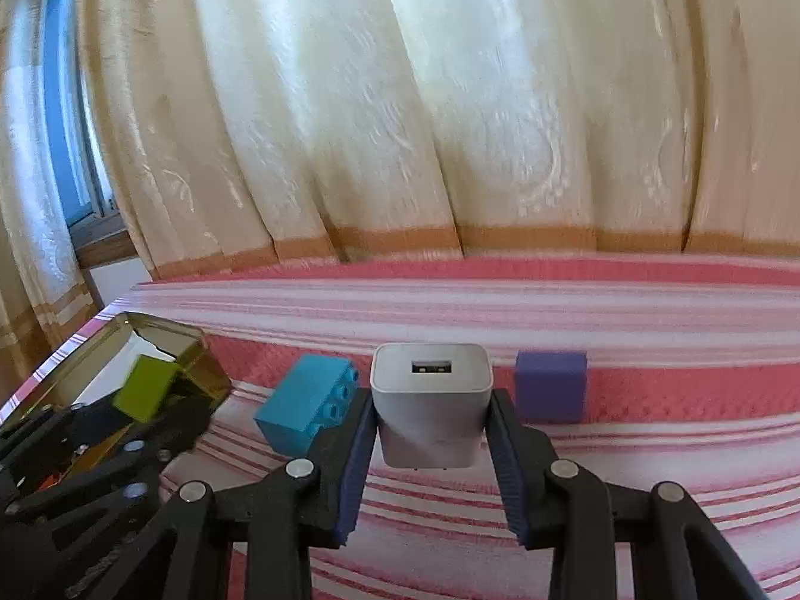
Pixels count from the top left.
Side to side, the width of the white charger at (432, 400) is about 3.4 cm.
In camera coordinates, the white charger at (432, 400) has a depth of 10.6 cm.
